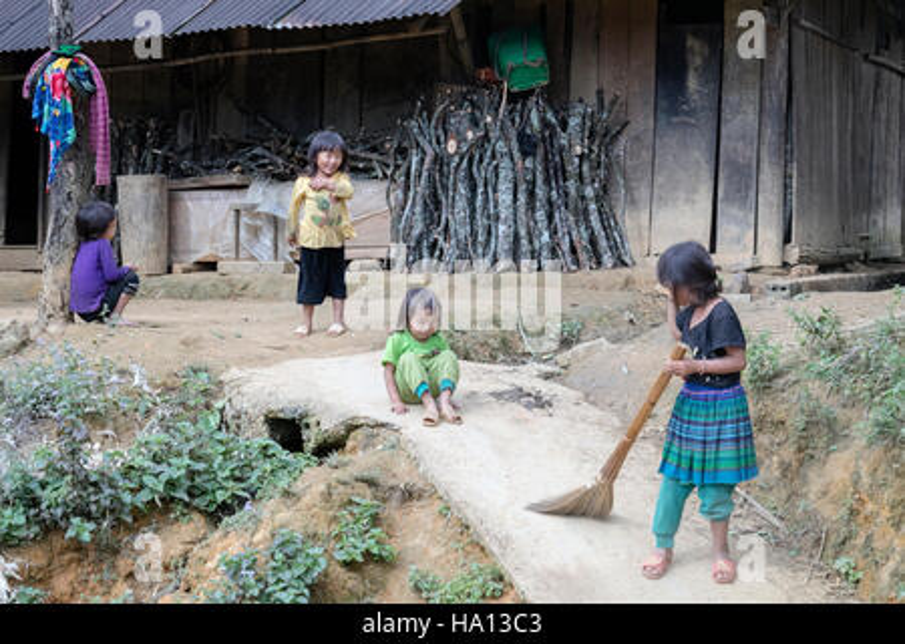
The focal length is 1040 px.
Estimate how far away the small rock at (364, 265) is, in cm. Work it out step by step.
Edges: (347, 265), (382, 265)
Actual span ≈ 31.9 cm
Apparent span = 382 − 347 = 35 px
Distance from the camera = focal length × actual span / apparent span = 1040 × 31.9 / 35 = 947.9 cm
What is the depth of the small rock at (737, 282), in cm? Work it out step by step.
Edges: (721, 281), (749, 281)
Actual span ≈ 21.1 cm
Apparent span = 749 − 721 = 28 px
Distance from the camera = focal length × actual span / apparent span = 1040 × 21.1 / 28 = 783.7 cm
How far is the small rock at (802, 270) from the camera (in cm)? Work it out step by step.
Edges: (789, 270), (818, 270)
Actual span ≈ 24.5 cm
Apparent span = 818 − 789 = 29 px
Distance from the camera = focal length × actual span / apparent span = 1040 × 24.5 / 29 = 878.6 cm
